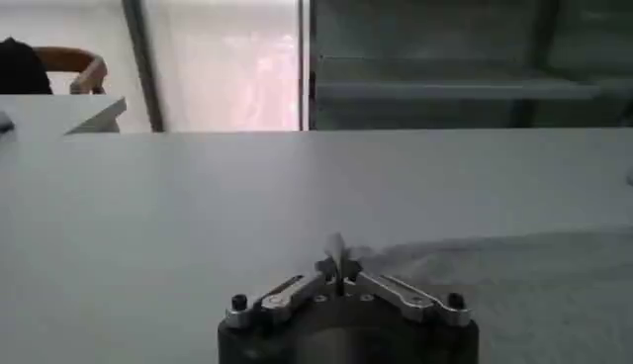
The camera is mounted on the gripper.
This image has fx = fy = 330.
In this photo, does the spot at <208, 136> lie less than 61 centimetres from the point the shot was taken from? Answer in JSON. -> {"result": true}
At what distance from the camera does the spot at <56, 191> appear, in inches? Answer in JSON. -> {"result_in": 12.1}
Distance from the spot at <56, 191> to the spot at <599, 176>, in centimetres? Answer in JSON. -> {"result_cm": 55.9}
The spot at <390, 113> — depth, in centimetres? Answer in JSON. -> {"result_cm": 135.6}
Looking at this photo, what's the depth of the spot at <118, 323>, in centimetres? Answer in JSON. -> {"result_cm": 18.5}
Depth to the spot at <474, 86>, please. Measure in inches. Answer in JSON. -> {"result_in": 38.9}
